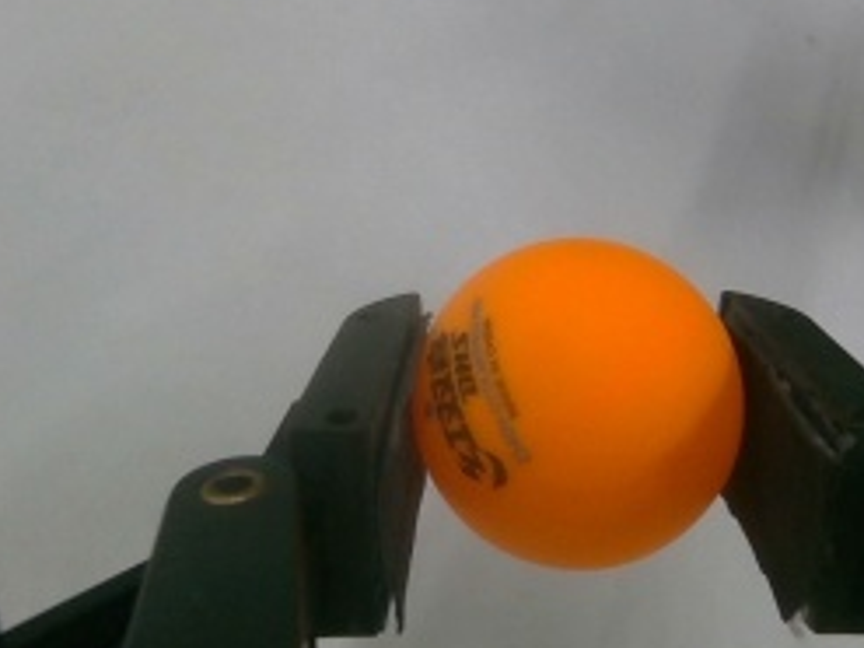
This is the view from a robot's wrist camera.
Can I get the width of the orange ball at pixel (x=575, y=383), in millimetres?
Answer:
about 35 millimetres
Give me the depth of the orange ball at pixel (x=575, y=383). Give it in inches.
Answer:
about 2.8 inches
